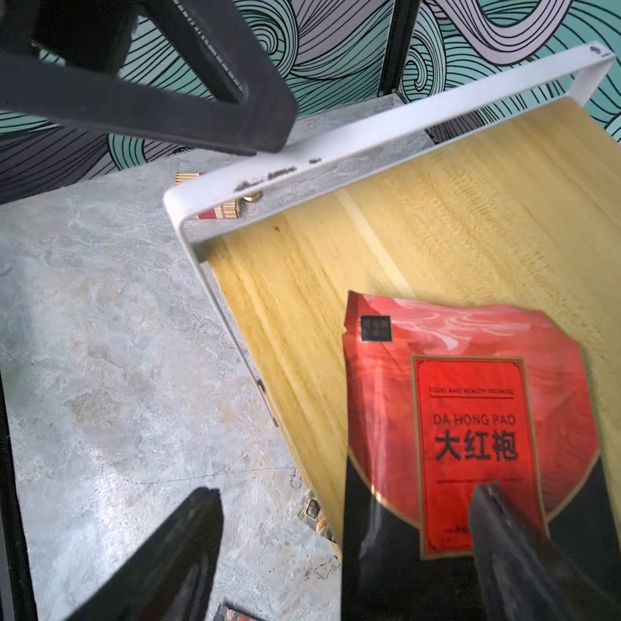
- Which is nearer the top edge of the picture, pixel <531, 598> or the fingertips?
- The fingertips.
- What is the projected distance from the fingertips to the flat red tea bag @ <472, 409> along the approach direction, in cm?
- 1.2 centimetres.
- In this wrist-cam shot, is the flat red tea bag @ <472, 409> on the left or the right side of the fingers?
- Right.
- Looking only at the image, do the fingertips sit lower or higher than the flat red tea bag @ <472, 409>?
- Lower.
